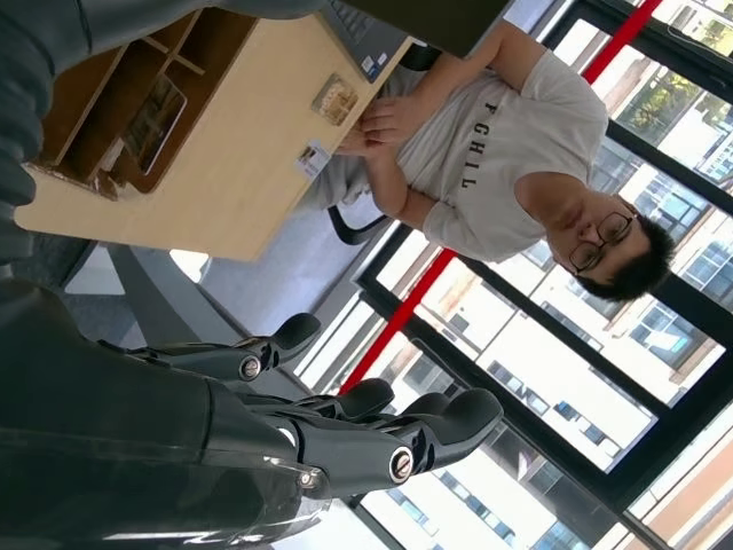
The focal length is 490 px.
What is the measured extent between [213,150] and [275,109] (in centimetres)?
10.0

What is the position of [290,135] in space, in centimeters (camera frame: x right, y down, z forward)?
(-10.6, -19.4, 69.1)

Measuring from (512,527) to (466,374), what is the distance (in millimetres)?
1197

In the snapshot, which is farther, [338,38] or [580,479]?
[580,479]

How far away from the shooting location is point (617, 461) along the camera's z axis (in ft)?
10.878

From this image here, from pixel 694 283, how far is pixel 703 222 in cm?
41.4

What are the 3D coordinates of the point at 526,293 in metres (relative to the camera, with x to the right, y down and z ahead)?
(1.234, 0.147, 3.810)

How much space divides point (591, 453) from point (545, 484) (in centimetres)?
42.0

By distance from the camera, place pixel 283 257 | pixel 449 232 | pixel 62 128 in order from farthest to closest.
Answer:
pixel 283 257 → pixel 449 232 → pixel 62 128

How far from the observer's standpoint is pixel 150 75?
313 mm

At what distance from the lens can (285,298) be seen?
324.0cm

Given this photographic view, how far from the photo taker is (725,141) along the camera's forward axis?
10.676 ft

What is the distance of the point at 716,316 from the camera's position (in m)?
3.173

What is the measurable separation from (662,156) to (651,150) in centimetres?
8.5

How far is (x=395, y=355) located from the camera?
414.1cm

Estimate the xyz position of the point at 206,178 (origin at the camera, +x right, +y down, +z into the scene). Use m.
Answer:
(-0.198, -0.120, 0.613)

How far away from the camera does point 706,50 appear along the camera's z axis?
3.197m

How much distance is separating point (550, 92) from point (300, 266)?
7.231 ft

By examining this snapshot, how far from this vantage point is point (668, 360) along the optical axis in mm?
3334

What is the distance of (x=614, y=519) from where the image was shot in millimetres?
3407

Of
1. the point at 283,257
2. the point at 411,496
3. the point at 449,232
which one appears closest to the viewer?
the point at 449,232

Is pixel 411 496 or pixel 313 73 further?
pixel 411 496

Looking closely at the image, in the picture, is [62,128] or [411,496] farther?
[411,496]
